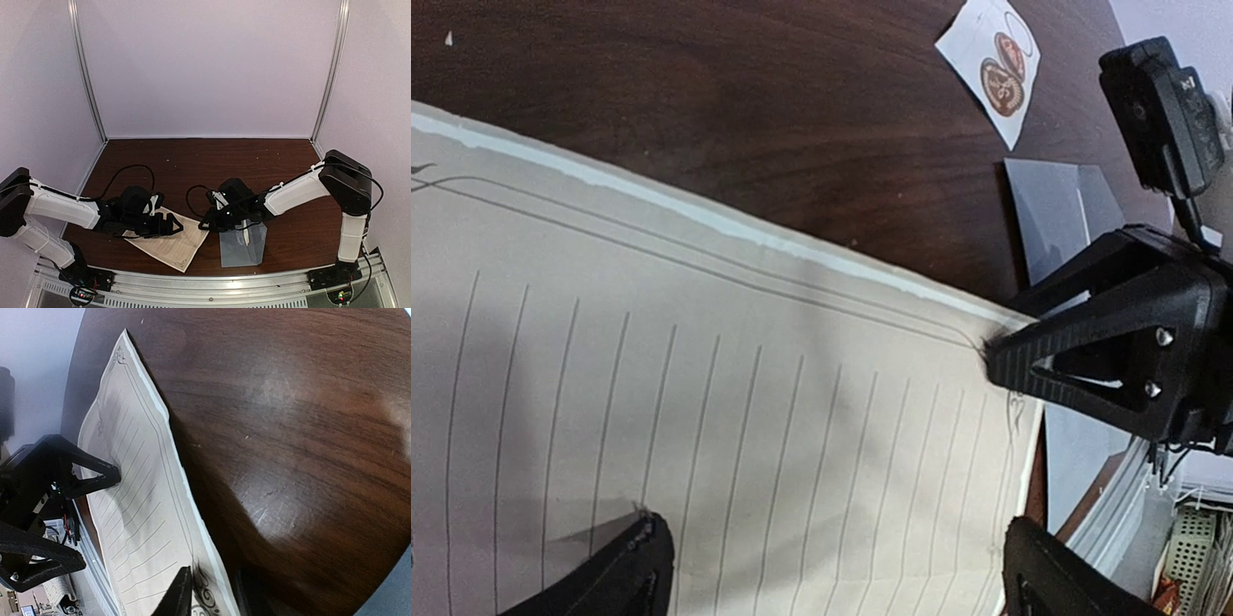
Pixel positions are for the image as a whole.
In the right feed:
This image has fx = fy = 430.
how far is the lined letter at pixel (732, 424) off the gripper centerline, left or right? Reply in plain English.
Estimate: 2.7 cm left.
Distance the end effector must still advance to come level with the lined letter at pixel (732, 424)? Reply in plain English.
Something like 2.2 cm.
